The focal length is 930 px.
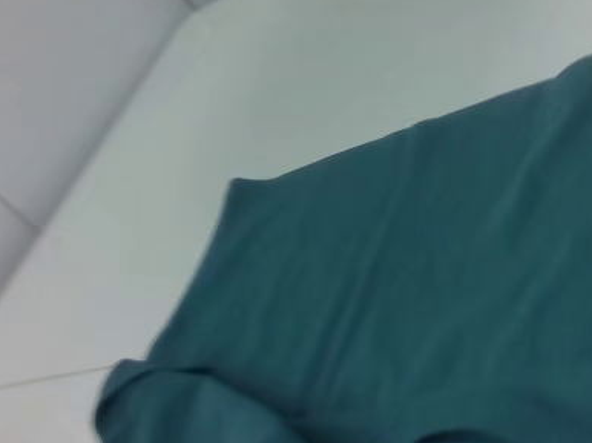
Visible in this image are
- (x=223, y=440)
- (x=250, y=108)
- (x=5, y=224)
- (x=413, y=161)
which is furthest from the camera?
(x=5, y=224)

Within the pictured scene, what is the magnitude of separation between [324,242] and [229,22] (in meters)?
0.557

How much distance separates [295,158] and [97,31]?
0.496 metres

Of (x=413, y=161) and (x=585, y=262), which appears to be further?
(x=413, y=161)

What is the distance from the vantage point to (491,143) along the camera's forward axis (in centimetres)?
55.6

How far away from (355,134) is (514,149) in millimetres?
172

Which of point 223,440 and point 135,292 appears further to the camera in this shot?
point 135,292

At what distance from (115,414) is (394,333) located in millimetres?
217

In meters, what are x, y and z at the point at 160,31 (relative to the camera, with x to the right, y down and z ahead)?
(-0.173, -0.243, 1.189)

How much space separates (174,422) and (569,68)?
0.318 m

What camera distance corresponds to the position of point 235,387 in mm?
562

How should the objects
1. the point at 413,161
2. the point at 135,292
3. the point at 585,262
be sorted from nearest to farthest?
the point at 585,262, the point at 413,161, the point at 135,292

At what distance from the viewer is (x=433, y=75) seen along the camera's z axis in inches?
26.35

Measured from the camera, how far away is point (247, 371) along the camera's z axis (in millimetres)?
563

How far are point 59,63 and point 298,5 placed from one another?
0.979ft

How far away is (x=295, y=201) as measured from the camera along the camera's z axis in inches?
26.21

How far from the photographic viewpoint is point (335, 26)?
0.860 m

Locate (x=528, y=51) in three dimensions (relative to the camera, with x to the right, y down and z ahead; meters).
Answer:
(0.153, -0.112, 0.606)

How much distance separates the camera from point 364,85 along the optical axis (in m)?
0.735

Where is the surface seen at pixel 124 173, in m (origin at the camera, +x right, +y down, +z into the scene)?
(-0.175, -0.049, 0.960)

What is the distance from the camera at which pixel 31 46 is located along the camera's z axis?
105.7cm

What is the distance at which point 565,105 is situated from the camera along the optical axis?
0.533 meters

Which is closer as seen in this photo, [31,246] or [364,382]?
[364,382]
